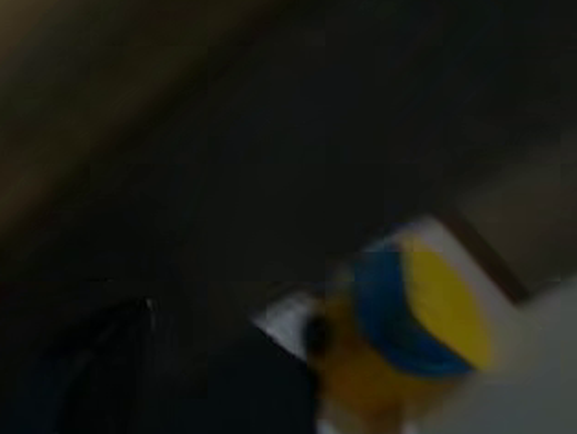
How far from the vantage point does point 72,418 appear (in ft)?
0.266

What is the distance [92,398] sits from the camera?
87 mm

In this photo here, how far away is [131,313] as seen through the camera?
0.344ft

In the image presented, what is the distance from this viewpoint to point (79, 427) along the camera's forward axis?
8.2 centimetres
